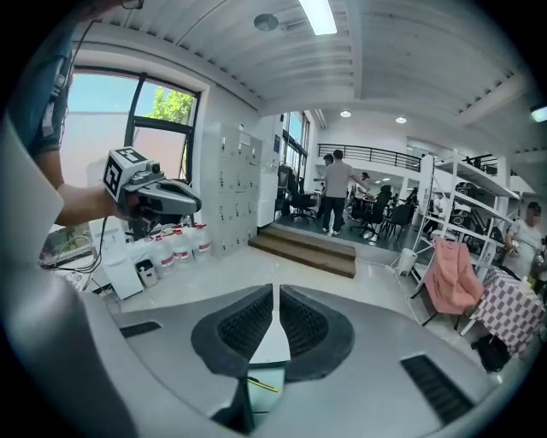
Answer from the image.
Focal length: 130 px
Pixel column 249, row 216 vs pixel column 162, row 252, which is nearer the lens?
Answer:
Pixel column 162, row 252.
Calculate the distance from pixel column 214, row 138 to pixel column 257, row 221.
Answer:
2.12 m.
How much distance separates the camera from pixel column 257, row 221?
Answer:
3.34 m.
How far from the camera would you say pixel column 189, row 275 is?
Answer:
1.84 m.
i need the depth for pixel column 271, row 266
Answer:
2.38 m.
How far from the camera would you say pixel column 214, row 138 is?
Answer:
1.93 m.
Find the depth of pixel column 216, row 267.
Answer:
2.17 m.
